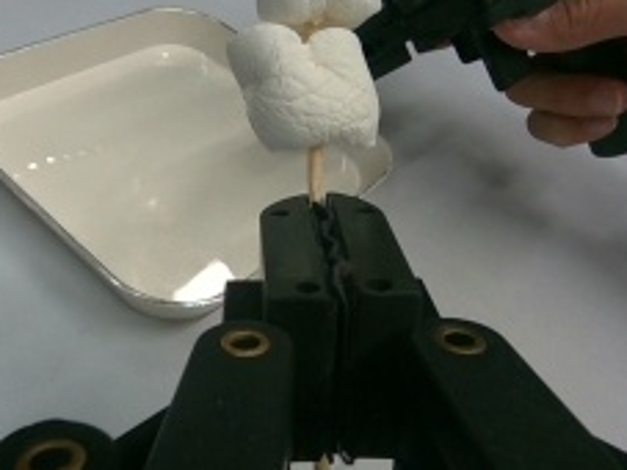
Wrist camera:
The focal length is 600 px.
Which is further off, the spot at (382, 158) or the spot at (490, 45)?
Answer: The spot at (382, 158).
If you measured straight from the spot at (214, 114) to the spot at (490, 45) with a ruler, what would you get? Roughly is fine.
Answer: 5 in.
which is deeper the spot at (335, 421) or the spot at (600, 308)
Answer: The spot at (600, 308).
